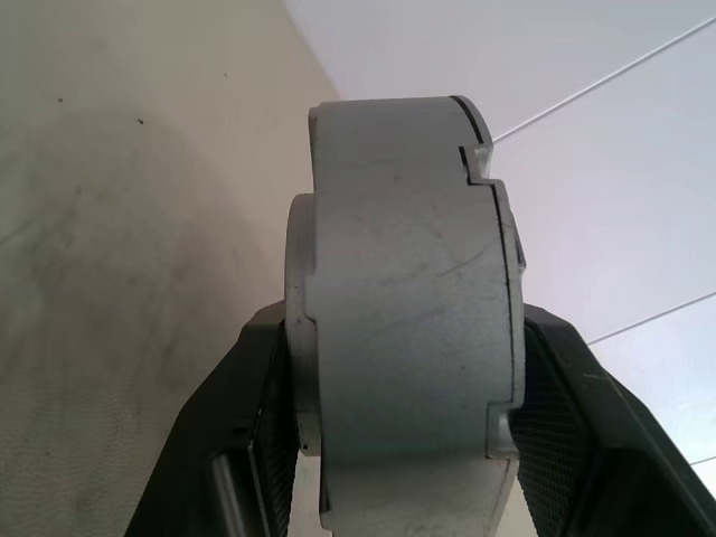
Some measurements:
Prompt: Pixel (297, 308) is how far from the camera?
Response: approx. 7.2 cm

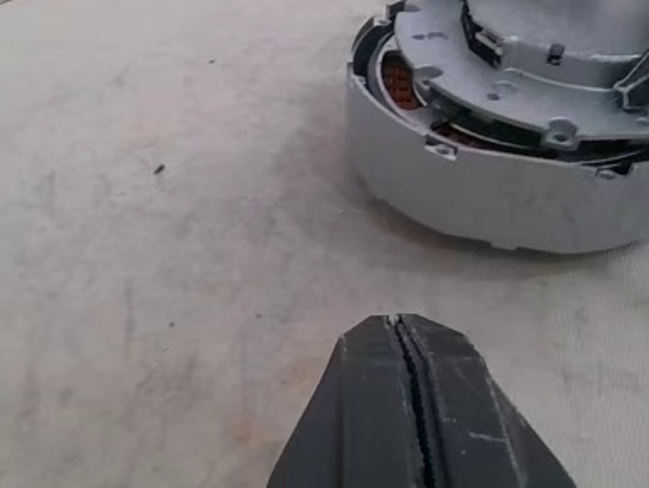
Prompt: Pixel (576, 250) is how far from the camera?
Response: approx. 13.5 cm

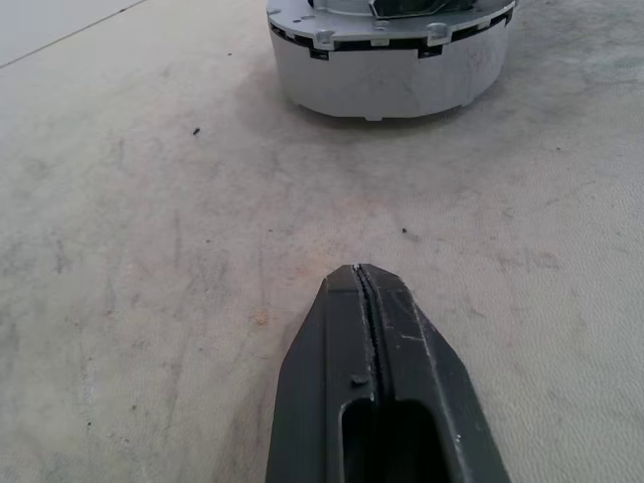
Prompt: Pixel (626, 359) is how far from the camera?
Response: approx. 7.7 cm

